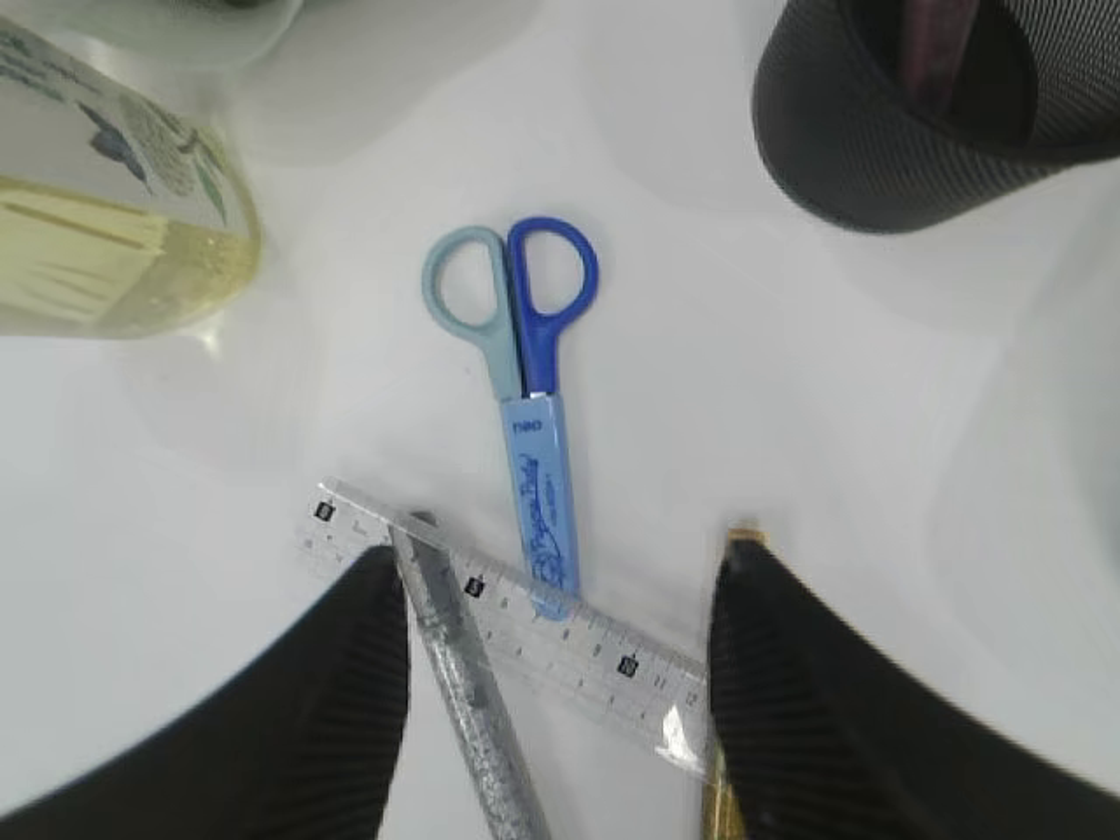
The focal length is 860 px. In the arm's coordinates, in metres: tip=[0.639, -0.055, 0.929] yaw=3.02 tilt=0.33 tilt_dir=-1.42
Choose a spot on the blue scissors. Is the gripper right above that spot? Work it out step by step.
Blue scissors: pixel (527, 387)
Where the gripper would land: (589, 417)
Error right in the picture ≈ -0.018 m
Error up in the picture ≈ 0.009 m
Picture right, in the arm's axes = (cos(yaw), sin(yaw)) = (cos(3.02), sin(3.02)) = (-0.993, 0.121)
Picture up, in the arm's axes = (-sin(yaw), cos(yaw)) = (-0.121, -0.993)
Move = error right × picture right + error up × picture up = -0.018 × (-0.993, 0.121) + 0.009 × (-0.121, -0.993) = (0.017, -0.011) m
Goal = tip + move = (0.639, -0.055) + (0.017, -0.011) = (0.656, -0.066) m
Length of the move = √(0.017² + (-0.011)²) = 0.02025 m
Lined up (within 0.02 m)? 0.02025 ≥ 0.02, so no
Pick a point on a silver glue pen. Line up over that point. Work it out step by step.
Silver glue pen: pixel (466, 700)
Where the gripper would land: (589, 417)
Error right in the picture ≈ -0.036 m
Error up in the picture ≈ -0.084 m
Picture right, in the arm's axes = (cos(yaw), sin(yaw)) = (cos(3.02), sin(3.02)) = (-0.993, 0.121)
Picture up, in the arm's axes = (-sin(yaw), cos(yaw)) = (-0.121, -0.993)
Move = error right × picture right + error up × picture up = -0.036 × (-0.993, 0.121) + (-0.084) × (-0.121, -0.993) = (0.046, 0.079) m
Goal = tip + move = (0.639, -0.055) + (0.046, 0.079) = (0.685, 0.024) m
Length of the move = √(0.046² + 0.079²) = 0.091 m
Lined up before the move (within 0.02 m)? 0.091 ≥ 0.02, so no
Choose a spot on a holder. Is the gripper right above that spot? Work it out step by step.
Holder: pixel (909, 142)
Where the gripper would land: (589, 417)
Error right in the picture ≈ 0.069 m
Error up in the picture ≈ 0.069 m
Picture right, in the arm's axes = (cos(yaw), sin(yaw)) = (cos(3.02), sin(3.02)) = (-0.993, 0.121)
Picture up, in the arm's axes = (-sin(yaw), cos(yaw)) = (-0.121, -0.993)
Move = error right × picture right + error up × picture up = 0.069 × (-0.993, 0.121) + 0.069 × (-0.121, -0.993) = (-0.077, -0.060) m
Goal = tip + move = (0.639, -0.055) + (-0.077, -0.060) = (0.562, -0.115) m
Length of the move = √((-0.077)² + (-0.060)²) = 0.098 m
Lined up (within 0.02 m)? 0.098 ≥ 0.02, so no
